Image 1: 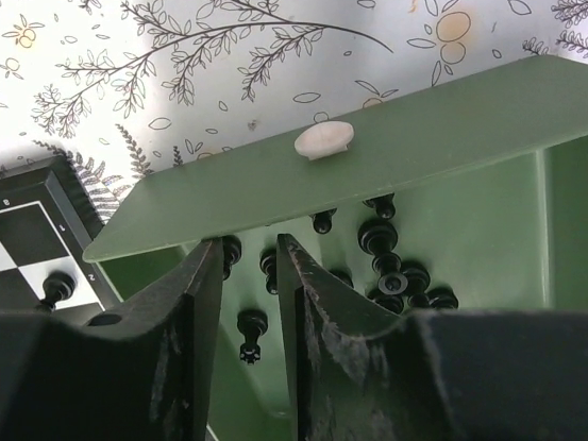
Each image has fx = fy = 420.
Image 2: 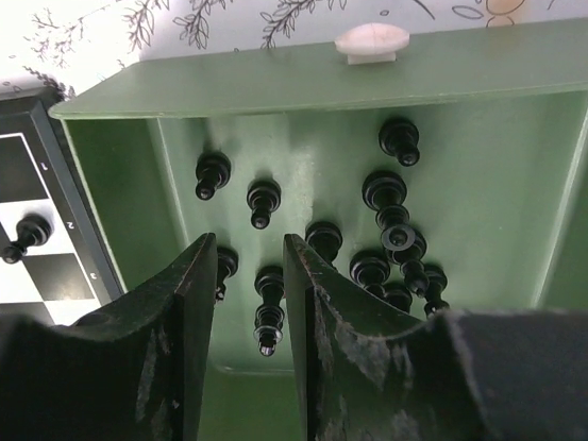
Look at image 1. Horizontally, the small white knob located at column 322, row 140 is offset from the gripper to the right.
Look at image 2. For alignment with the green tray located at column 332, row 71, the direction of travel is right.
